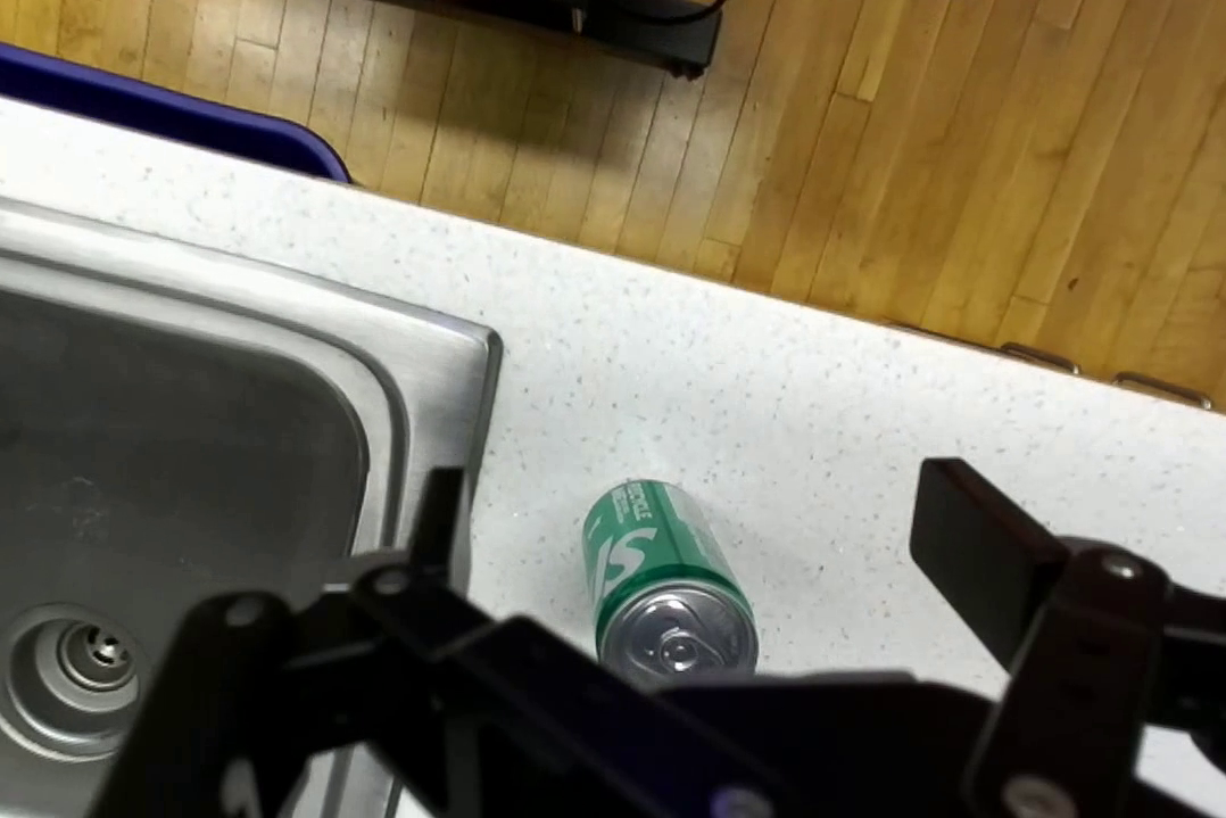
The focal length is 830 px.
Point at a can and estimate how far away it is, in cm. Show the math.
Pixel: (671, 606)
Edges: (589, 590), (730, 570)
Apparent size = sqrt((730 - 589)^2 + (590 - 570)^2) = 142 px
True size ≈ 5.5 cm
Distance from the camera = focal length * true size / apparent size = 830 * 5.5 / 142 = 32.1 cm
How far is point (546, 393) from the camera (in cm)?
37.9
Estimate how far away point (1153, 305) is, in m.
1.25
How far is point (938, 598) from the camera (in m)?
0.41
